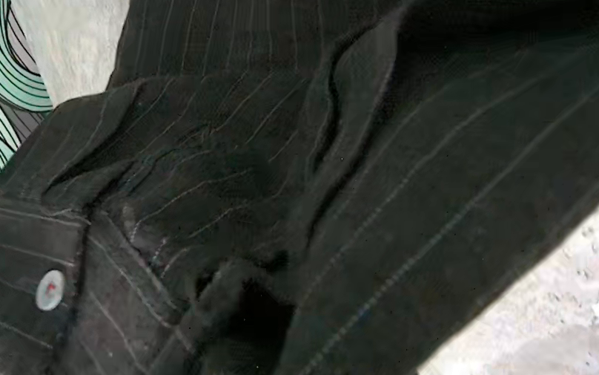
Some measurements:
**What's the camera depth reading for point 472,337?**
Approx. 255 millimetres.

**What's the camera depth reading for point 101,32?**
Approx. 407 millimetres.

**What's the camera depth reading for point 157,98?**
Approx. 194 millimetres.

